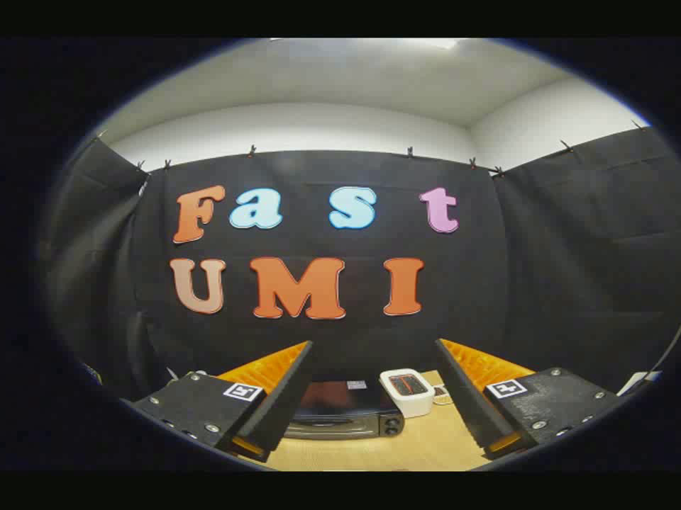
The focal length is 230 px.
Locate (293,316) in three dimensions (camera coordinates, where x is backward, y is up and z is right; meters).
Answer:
(-0.991, -0.313, -0.217)

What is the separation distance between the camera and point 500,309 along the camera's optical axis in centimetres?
102.5

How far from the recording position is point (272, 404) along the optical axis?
3.03 inches

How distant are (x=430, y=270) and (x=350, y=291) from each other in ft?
1.304

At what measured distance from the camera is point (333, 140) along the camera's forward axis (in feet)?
5.145

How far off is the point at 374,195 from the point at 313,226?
0.334 meters

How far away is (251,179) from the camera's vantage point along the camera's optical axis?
1.060 metres

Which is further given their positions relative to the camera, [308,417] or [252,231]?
[252,231]

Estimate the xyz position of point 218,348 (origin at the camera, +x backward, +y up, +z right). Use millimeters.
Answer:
(-960, -519, -639)

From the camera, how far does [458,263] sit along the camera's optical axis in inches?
41.26

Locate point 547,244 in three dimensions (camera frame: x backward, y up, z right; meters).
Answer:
(-0.816, 0.081, 1.025)

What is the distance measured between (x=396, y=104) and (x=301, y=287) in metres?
1.969

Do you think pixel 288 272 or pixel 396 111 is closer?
pixel 288 272

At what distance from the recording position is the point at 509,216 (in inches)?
42.02

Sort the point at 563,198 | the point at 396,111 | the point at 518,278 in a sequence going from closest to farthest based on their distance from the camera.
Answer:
the point at 563,198
the point at 518,278
the point at 396,111

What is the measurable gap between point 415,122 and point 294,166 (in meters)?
1.376

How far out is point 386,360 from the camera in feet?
3.211

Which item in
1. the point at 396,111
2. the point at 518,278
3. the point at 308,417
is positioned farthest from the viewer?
the point at 396,111

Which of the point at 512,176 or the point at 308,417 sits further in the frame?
the point at 512,176

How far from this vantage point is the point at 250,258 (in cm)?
101.5

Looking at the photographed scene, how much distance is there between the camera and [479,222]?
1.083m

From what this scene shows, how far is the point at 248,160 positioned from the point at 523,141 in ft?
6.329

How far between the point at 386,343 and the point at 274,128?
1.889 m
